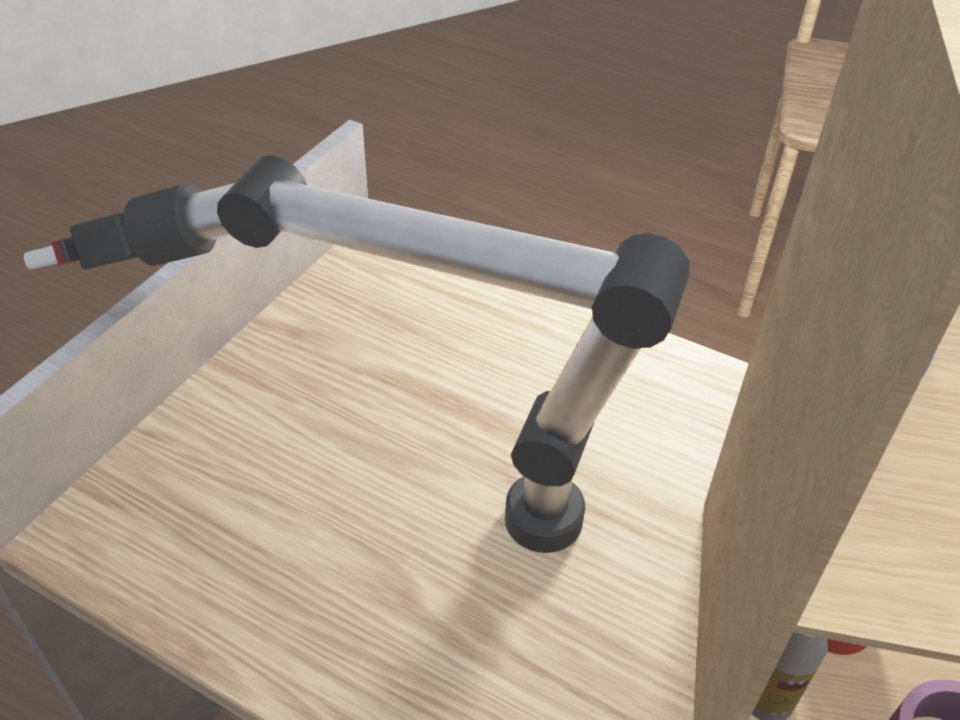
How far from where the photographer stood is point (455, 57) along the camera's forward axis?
2906mm

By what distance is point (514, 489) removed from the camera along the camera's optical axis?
3.079ft

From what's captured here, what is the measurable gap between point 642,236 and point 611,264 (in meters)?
0.034

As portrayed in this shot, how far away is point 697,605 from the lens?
893 mm

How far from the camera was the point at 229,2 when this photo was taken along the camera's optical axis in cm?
269.6

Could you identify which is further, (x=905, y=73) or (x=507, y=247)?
(x=507, y=247)

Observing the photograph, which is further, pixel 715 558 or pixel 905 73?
pixel 715 558

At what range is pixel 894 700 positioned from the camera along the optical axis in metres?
0.823

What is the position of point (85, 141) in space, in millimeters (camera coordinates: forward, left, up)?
(2545, 1047, 580)

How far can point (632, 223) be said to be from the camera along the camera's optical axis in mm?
2345

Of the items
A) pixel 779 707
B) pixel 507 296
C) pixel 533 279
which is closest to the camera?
pixel 533 279

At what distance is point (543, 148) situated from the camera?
2568 mm

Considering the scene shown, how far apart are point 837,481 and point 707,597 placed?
400 millimetres

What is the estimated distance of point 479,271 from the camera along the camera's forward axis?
2.483 ft

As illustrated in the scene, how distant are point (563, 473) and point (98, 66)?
7.515 feet

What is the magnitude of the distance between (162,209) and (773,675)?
2.171 feet

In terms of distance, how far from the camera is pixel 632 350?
0.734 metres

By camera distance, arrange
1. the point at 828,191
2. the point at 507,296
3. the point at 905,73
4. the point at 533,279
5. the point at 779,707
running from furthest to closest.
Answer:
the point at 507,296
the point at 779,707
the point at 533,279
the point at 828,191
the point at 905,73

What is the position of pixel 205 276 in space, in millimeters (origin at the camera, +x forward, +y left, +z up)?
(1040, 298, 91)

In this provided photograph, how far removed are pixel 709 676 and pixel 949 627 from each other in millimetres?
258

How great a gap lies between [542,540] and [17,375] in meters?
1.445

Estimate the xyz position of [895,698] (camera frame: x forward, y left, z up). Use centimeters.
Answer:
(82.5, -35.7, -29.1)

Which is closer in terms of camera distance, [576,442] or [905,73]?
[905,73]
